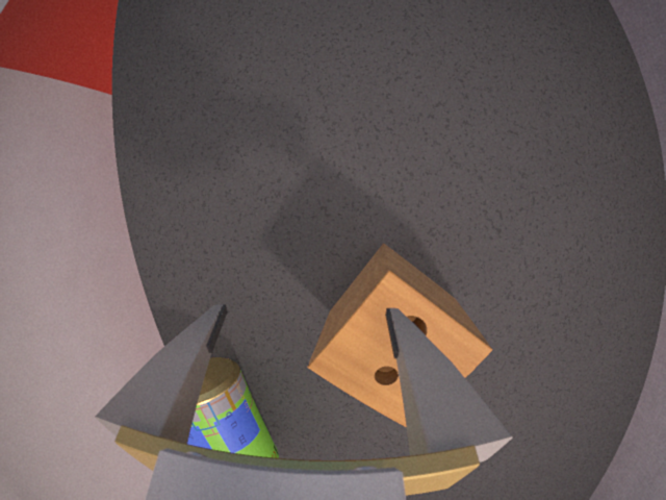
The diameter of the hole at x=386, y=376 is 0.012 m.
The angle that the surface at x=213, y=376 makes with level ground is 90 degrees.
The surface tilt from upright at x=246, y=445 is 29 degrees.
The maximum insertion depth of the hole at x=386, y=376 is 0.013 m.
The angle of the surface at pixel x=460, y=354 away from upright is 90 degrees.
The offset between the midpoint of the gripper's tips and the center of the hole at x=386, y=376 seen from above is 0.055 m.
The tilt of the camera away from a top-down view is 13 degrees.
